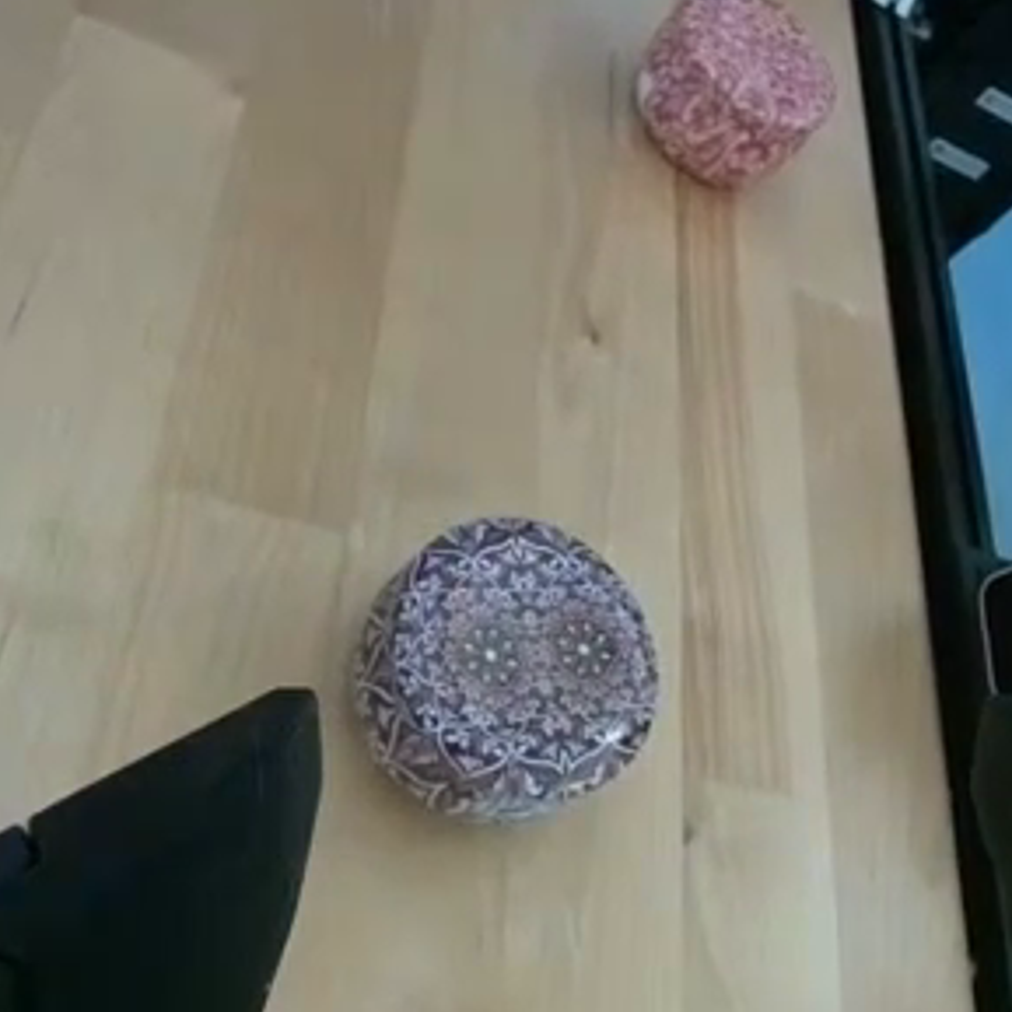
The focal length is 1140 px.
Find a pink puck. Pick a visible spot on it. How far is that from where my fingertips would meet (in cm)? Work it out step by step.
Where the fingertips would meet: at (644, 741), depth ≈ 11.0 cm
Pink puck: at (737, 85), depth ≈ 36.4 cm
Forward = object depth - fingertip depth = 36.4 - 11.0 = 25.4 cm
Right of the fingertips ≈ 5.4 cm
Down from the fingertips ≈ -16.6 cm
Total distance = √(forward² + right² + down²) = √(25.4² + 5.4² + (-16.6)²) = 30.8 cm
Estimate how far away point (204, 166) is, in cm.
30.1
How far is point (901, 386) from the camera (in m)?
0.413
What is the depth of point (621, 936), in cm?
26.6
